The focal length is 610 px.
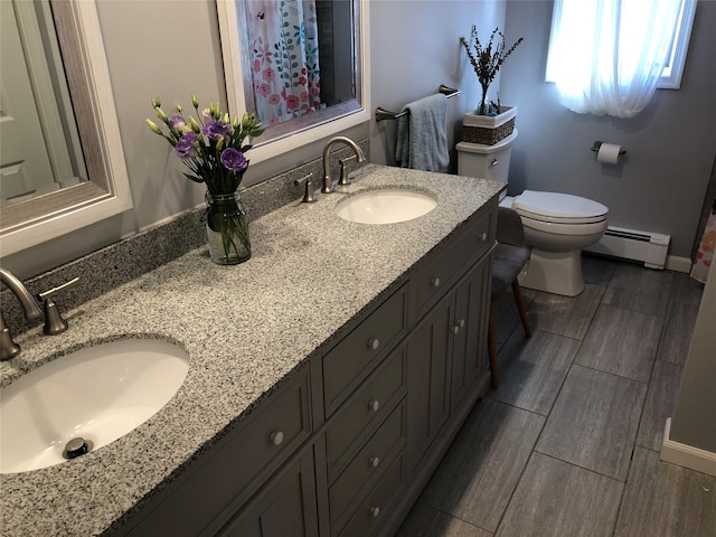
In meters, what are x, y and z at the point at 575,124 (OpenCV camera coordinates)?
(1.16, -0.77, 3.23)

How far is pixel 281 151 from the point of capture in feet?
5.70

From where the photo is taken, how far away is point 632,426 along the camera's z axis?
2.15 metres

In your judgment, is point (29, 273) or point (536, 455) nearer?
point (29, 273)

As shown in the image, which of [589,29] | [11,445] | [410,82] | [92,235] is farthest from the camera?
[589,29]

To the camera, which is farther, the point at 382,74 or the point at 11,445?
the point at 382,74

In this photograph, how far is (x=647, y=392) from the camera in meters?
2.32

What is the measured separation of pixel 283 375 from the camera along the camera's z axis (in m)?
1.04

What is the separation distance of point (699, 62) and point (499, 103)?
3.11 ft

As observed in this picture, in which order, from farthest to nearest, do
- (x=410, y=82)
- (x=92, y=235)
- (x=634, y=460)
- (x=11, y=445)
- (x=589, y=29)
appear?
(x=589, y=29)
(x=410, y=82)
(x=634, y=460)
(x=92, y=235)
(x=11, y=445)

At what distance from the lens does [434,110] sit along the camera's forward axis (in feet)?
7.95

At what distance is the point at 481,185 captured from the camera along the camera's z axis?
1979 mm

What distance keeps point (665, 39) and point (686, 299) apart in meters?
1.23

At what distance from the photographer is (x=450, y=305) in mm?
1797

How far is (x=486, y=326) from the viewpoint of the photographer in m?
2.21

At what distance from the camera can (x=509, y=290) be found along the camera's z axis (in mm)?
3141

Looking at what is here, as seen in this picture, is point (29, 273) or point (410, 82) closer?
point (29, 273)

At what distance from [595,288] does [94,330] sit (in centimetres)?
257

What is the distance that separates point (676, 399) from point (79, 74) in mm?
2074

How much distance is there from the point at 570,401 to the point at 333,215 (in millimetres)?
1216

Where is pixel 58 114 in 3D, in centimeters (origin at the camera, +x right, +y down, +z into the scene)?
(-59, -30, 119)

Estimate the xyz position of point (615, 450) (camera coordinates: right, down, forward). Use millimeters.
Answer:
(872, 615, 2049)

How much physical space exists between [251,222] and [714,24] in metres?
2.39
